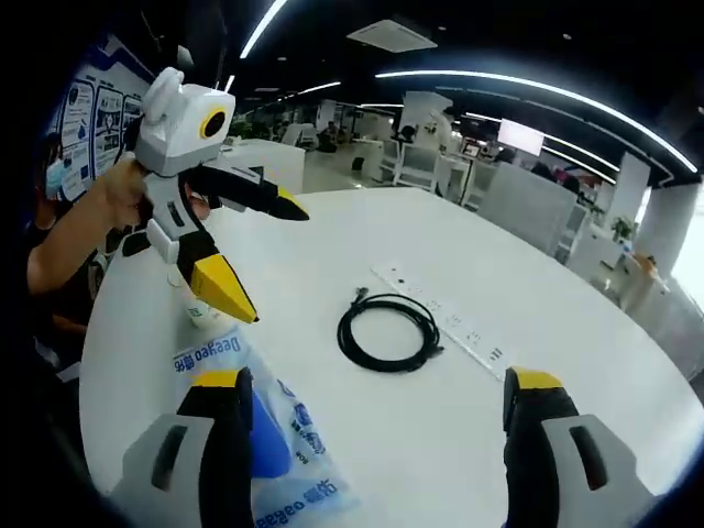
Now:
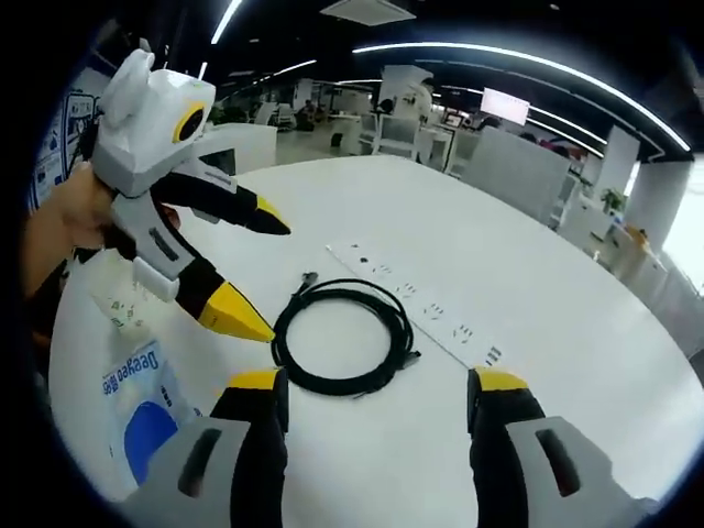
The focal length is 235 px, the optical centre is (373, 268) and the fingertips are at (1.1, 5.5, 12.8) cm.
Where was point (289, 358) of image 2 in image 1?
[354, 345]
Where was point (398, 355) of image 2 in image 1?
[429, 348]
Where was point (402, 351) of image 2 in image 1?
[431, 345]
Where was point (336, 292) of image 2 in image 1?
[383, 303]
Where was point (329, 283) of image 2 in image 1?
[377, 296]
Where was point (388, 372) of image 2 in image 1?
[422, 358]
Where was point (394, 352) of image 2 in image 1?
[426, 346]
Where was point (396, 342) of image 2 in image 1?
[427, 340]
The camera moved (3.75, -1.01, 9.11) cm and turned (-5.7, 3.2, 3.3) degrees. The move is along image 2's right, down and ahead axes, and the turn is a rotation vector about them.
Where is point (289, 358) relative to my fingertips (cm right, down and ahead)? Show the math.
Match in image 1: (354, 345)
Lens distortion: too large to triangulate
Depth ≈ 17.8 cm
Right of the camera ≈ -7.0 cm
Down from the camera ≈ 7.5 cm
From the fingertips = (right, down, depth) − fingertips = (-7.0, 7.5, 17.8) − (1.1, 5.5, 12.8) = (-8.1, 2.0, 5.0) cm
Between the fingers? no
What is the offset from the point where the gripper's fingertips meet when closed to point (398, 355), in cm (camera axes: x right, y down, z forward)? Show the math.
Match in image 1: (429, 348)
Lens distortion: small
Corrected for the turn = (429, 348) rotated by (5.7, -3.2, -3.3) degrees = (418, 319)
Shift in y = 319 − 355 = -36 px
Pixels from centre = 319 − 268 = 51 px
Depth = (focal length × move down − pixels from centre × move ahead) ÷ shift = (235 × (-1.01) − 51 × 9.11) ÷ (-36) = (-237.35 − 464.61) ÷ (-36) = -701.96 ÷ (-36) = 19.5 cm
Right of the camera ≈ 2.2 cm
Down from the camera ≈ 7.7 cm
From the fingertips = (right, down, depth) − fingertips = (2.2, 7.7, 19.5) − (1.1, 5.5, 12.8) = (1.1, 2.2, 6.7) cm
Between the fingers? no
